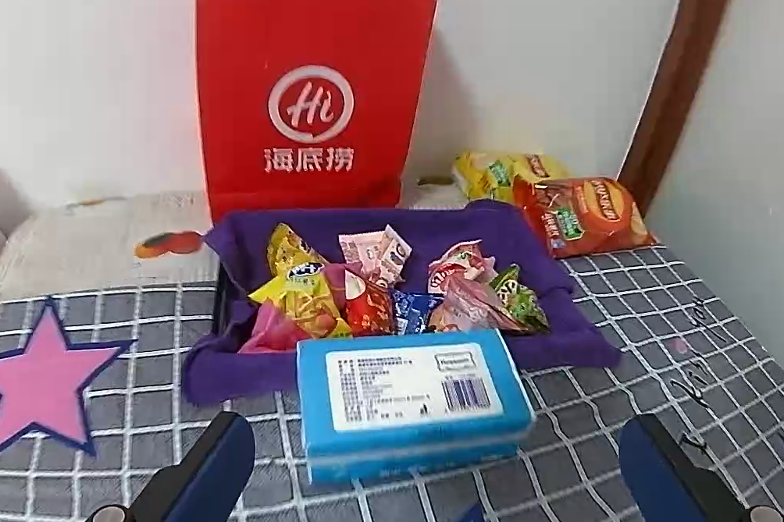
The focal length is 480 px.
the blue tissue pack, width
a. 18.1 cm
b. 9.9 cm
b

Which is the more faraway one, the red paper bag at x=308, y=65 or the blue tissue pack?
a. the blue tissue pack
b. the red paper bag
b

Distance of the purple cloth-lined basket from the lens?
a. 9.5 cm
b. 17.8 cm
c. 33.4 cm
c

